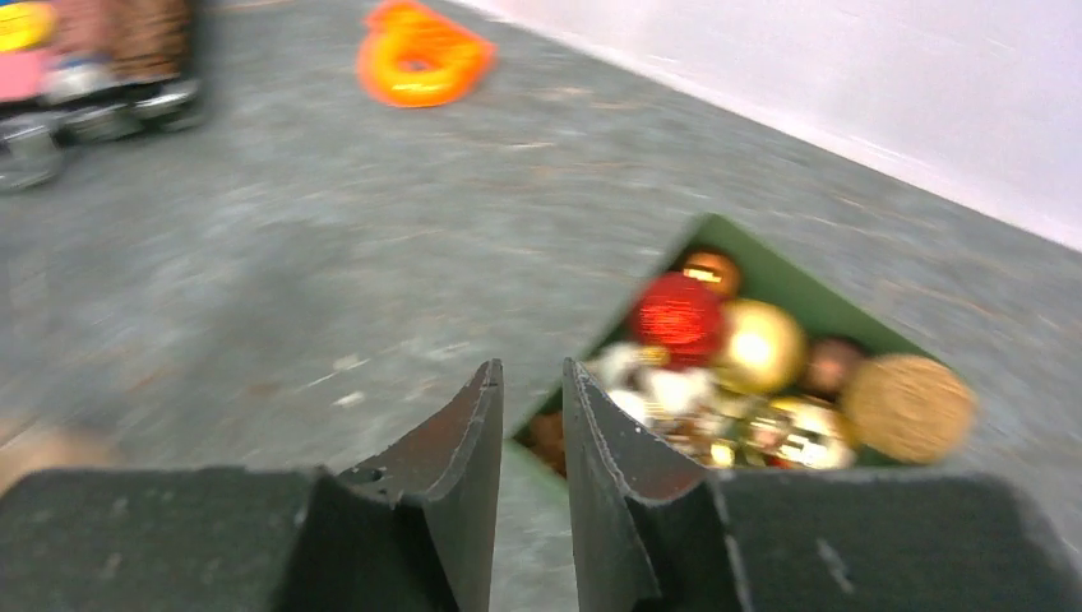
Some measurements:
Operator: Were the copper ball seen at (708,267) swapped with the tan yarn ball seen at (907,402), would the copper ball seen at (708,267) move toward the left side of the frame? Return JSON.
Robot: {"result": "no"}
Operator: If I exchange the positions of the copper ball seen at (708,267) and the tan yarn ball seen at (907,402), which way does the tan yarn ball seen at (907,402) travel in this photo, right or left? Return JSON.
Robot: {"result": "left"}
